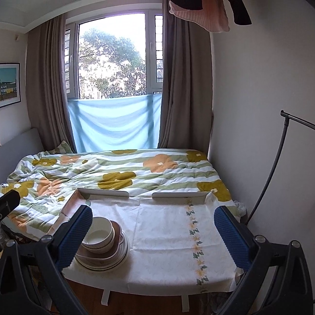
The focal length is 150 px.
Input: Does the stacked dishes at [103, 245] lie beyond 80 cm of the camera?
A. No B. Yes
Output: A
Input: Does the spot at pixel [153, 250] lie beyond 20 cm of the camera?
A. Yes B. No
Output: A
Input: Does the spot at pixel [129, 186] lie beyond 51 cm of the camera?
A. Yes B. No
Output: A
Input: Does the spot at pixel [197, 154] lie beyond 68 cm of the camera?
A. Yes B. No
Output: A
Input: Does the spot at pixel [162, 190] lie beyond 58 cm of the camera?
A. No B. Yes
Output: B
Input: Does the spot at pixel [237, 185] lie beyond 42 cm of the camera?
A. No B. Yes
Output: B
